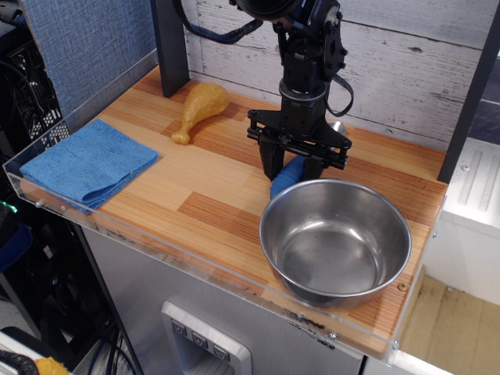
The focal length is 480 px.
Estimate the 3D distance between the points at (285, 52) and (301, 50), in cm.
1.3
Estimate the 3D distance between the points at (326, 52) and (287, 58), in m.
0.036
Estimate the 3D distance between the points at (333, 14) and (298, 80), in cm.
6.1
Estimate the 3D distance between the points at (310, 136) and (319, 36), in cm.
10.5
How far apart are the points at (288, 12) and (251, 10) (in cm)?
2.6
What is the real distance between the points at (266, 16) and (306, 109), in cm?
12.7
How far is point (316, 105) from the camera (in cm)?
41.3
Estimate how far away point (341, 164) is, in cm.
43.7
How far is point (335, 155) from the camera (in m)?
0.439
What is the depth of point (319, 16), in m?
0.330
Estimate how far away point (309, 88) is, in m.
0.390
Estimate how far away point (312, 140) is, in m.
0.427
